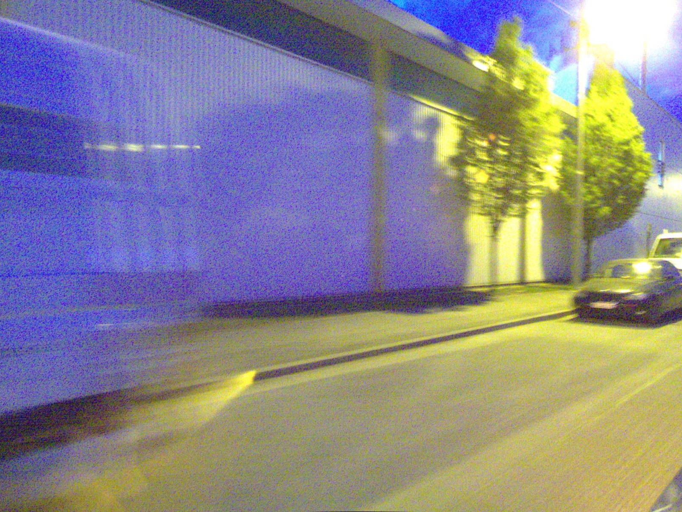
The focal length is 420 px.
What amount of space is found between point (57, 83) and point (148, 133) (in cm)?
54

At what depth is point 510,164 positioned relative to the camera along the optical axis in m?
12.3

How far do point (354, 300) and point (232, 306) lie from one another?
10.5 feet

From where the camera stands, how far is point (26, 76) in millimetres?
2081

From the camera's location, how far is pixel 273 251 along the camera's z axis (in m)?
10.1

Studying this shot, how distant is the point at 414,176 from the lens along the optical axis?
13.0 metres

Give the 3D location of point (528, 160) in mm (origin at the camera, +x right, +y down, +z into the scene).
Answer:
(5713, -2795, 12622)

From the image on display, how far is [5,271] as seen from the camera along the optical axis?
6.38 feet

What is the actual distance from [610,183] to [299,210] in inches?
538

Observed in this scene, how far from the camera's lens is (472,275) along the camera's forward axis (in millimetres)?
14966

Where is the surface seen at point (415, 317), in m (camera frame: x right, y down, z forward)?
(1.58, 1.25, 8.87)

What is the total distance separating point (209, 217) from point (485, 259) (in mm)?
10368

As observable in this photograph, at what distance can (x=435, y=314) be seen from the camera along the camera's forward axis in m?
9.35

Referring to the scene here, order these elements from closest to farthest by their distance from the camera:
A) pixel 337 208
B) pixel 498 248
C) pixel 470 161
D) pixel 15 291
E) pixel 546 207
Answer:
pixel 15 291
pixel 337 208
pixel 470 161
pixel 498 248
pixel 546 207

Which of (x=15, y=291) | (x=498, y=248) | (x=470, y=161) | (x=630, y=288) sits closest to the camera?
(x=15, y=291)

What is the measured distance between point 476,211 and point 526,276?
18.8 ft

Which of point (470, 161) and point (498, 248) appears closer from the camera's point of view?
point (470, 161)

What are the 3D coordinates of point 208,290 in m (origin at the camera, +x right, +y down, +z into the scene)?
(-2.81, 0.70, 9.14)

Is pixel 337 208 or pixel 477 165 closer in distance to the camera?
pixel 337 208

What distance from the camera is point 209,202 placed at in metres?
9.10

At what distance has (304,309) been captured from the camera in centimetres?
943

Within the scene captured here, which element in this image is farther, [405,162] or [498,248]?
[498,248]

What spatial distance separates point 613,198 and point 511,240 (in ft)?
14.7
